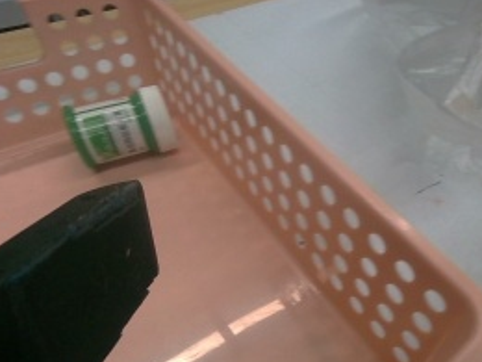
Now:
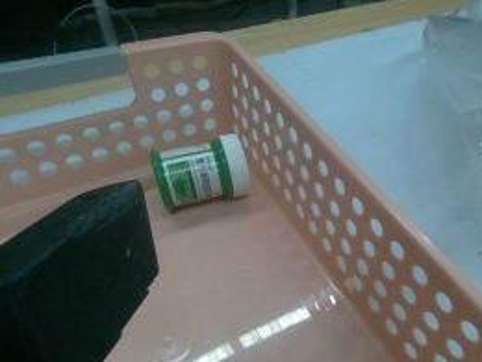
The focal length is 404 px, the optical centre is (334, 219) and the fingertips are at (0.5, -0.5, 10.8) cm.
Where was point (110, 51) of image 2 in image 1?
out of view
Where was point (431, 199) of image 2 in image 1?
[370, 142]
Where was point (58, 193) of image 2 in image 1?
out of view
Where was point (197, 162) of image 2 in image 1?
[113, 116]
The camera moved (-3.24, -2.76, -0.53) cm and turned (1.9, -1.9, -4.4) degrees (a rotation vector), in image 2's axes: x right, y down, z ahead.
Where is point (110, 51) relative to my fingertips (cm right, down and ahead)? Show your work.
Same point in image 1: out of view, so can't triangulate
Depth ≈ 23.2 cm
Right of the camera ≈ -13.0 cm
Down from the camera ≈ -9.8 cm
Offset = (right, down, depth) - fingertips = (-13.0, -9.8, 23.2) - (0.5, -0.5, 10.8) = (-13.5, -9.3, 12.4) cm
Would closing now pinch that exact spot? no
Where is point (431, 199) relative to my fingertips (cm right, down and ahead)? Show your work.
Same point in image 1: (370, 142)
Lens distortion: small
Corrected for the turn = (370, 142) rotated by (-1.9, 1.9, 4.4) degrees = (389, 159)
Disparity in x = 389 - 431 = -42 px
Pixels from centre = 389 - 334 = 55 px
Depth = (focal length × move right - pixels from centre × move ahead) / disparity = (404 × (-3.24) - 55 × (-0.53)) / (-42) = (-1308.96 - (-29.15)) / (-42) = -1279.81 / (-42) = 30.5 cm
Right of the camera = (x - centre x) × depth / focal length = (431 - 334) × 30.5 / 404 = 7.3 cm
Down from the camera = (y - centre y) × depth / focal length = (199 - 219) × 30.5 / 404 = -1.5 cm
Offset = (right, down, depth) - fingertips = (7.3, -1.5, 30.5) - (0.5, -0.5, 10.8) = (6.8, -1.0, 19.7) cm
Would closing now pinch that exact spot? no
